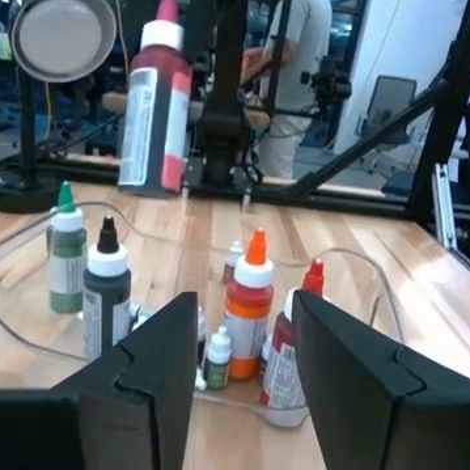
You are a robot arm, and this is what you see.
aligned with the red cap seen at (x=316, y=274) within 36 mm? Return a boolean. False
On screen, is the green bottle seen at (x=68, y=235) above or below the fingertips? Above.
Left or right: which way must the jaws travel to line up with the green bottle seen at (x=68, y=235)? Left.
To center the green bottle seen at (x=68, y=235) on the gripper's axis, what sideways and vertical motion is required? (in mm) Left by 132 mm / down by 65 mm.
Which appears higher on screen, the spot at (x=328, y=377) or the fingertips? The fingertips.
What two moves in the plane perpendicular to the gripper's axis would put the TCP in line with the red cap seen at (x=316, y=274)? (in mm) Right by 57 mm / down by 58 mm.
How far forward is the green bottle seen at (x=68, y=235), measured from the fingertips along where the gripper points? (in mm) 245 mm.
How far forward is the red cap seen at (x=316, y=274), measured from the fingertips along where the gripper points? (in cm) 15.0 cm.
